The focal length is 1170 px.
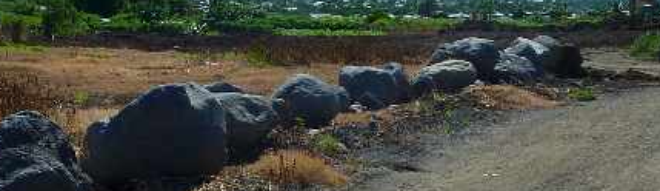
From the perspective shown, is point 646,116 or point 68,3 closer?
point 646,116

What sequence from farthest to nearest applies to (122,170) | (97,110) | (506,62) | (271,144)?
1. (506,62)
2. (97,110)
3. (271,144)
4. (122,170)

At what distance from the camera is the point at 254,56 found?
23.1m

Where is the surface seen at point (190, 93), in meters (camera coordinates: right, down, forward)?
(-1.21, -0.02, 10.13)

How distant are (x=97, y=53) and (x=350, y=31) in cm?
1710

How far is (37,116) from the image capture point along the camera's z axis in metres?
8.30

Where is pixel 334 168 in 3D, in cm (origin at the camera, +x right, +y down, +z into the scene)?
(4, 67, 1076)

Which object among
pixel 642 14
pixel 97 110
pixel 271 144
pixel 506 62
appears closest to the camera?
pixel 271 144

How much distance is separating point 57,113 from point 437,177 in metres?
4.10

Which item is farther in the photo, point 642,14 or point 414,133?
point 642,14

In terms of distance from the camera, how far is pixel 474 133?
1337 centimetres

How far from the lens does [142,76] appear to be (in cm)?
1893

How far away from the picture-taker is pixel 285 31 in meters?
40.7

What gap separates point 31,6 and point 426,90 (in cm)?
3134

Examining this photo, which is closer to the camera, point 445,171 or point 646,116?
point 445,171

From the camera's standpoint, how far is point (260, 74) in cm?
1907

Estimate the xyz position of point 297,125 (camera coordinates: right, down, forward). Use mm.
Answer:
(-342, 318, 12433)

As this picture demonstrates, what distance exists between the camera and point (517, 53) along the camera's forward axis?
65.0 feet

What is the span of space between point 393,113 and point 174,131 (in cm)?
515

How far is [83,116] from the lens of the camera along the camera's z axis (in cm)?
1267

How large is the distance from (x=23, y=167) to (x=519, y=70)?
11954mm

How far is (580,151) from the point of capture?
1195 cm

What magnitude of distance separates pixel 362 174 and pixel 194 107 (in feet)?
5.89
